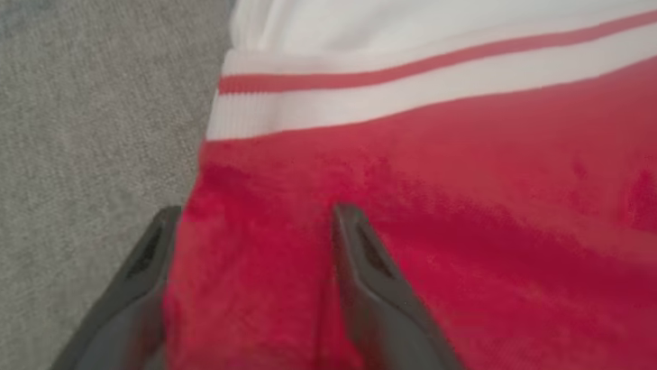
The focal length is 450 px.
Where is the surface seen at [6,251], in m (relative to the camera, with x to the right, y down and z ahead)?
(-0.077, 0.017, 0.097)

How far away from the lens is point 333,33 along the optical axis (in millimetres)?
131

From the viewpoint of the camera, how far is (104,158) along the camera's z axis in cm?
10.7

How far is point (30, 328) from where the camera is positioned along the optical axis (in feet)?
0.307

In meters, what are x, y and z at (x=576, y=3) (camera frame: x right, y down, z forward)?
(0.080, -0.059, 0.154)

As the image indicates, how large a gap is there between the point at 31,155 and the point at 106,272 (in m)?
0.037

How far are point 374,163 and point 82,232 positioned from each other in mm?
74

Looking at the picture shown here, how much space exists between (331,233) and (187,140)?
0.142ft

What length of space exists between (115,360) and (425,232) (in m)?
0.075

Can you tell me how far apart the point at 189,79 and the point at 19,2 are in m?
0.059

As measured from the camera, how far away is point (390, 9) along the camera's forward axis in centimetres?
13.9

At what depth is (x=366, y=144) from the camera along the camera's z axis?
4.64 inches

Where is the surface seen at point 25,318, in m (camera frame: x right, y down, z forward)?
(-0.068, 0.031, 0.094)

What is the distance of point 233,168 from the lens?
0.348 ft

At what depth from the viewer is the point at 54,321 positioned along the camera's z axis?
9.5 centimetres

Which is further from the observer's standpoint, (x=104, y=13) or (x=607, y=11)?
(x=607, y=11)

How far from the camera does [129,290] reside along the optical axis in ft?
0.255

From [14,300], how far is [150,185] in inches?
1.59

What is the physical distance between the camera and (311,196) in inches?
4.45
